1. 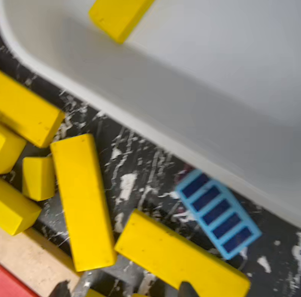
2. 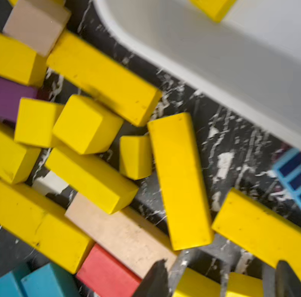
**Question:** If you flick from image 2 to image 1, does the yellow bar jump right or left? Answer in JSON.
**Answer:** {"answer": "left"}

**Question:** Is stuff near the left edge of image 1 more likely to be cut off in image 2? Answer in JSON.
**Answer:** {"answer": "no"}

